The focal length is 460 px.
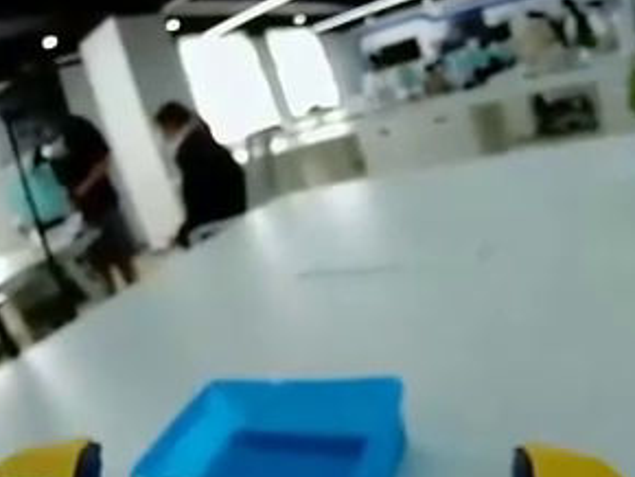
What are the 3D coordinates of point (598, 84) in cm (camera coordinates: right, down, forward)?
(160.3, -85.7, 218.3)

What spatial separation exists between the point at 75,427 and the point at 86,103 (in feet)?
14.778

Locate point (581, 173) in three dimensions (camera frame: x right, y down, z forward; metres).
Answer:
(0.476, -0.112, 0.736)

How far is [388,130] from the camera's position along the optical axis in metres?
2.784

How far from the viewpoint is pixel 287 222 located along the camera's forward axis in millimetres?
1080

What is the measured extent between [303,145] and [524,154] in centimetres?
265.1

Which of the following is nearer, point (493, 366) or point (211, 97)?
point (493, 366)

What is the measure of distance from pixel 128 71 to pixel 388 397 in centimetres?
406.1

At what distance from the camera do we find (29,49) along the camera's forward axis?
3578 millimetres

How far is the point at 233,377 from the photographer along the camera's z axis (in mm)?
479

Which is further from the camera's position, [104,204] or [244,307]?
[104,204]

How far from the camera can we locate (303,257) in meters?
0.795

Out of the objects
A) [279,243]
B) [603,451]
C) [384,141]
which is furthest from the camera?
[384,141]

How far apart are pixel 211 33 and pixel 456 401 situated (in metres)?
5.347

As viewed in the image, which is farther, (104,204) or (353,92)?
(353,92)

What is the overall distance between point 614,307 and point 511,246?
0.703ft

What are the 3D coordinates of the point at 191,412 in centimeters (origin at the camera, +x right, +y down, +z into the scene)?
(-9.8, 13.8, 34.0)

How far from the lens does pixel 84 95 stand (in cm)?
412.8

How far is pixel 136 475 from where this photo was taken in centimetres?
27.2

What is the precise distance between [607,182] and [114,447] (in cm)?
78.1

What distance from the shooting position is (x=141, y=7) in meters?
3.739

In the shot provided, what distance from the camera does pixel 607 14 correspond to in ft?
13.719

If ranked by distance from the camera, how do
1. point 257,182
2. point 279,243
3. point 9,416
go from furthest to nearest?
point 257,182
point 279,243
point 9,416
